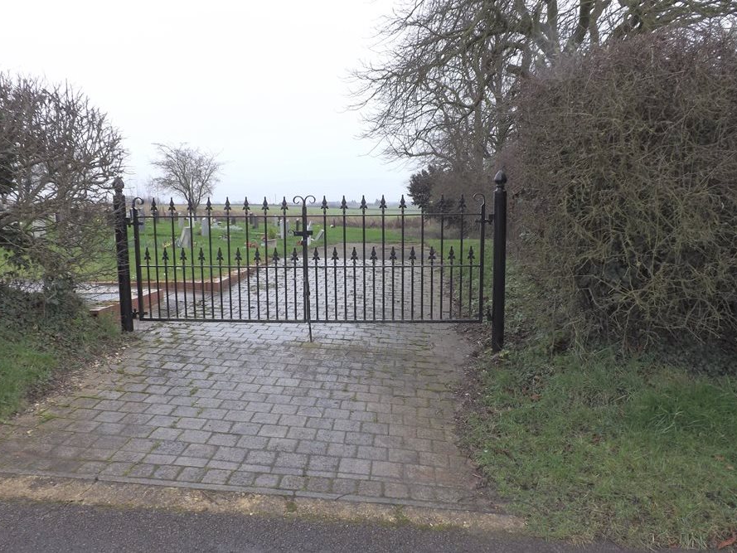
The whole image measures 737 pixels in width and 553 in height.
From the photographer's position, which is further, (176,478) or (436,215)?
(436,215)

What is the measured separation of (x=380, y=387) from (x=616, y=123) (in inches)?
112

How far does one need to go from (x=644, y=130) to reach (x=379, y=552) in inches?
128

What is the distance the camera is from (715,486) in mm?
2846

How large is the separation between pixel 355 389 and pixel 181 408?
149 centimetres

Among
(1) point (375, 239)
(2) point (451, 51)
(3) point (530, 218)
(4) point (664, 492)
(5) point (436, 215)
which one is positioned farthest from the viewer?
(1) point (375, 239)

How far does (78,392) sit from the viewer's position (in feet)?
13.7

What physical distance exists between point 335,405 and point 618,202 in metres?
2.67

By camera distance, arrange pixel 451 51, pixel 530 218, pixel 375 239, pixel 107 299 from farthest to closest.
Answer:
pixel 375 239 > pixel 451 51 > pixel 107 299 > pixel 530 218

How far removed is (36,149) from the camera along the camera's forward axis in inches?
181

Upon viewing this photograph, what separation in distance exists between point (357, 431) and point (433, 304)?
5020 millimetres

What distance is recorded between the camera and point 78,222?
4.93 metres

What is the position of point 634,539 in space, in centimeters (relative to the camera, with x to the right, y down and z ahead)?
(133, 131, 255)

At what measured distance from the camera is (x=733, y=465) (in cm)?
302

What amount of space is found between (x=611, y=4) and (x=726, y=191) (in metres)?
7.09

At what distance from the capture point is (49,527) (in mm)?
2505

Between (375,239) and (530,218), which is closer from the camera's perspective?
(530,218)

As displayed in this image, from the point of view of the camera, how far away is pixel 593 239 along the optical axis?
3.80m

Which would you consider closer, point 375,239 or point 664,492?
point 664,492

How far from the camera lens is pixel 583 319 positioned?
13.6 feet

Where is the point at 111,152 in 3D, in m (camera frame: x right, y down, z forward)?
(-2.70, -1.30, 5.18)

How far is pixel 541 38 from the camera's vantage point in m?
9.44

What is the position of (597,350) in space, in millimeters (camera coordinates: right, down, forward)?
(1885, 609, 4193)
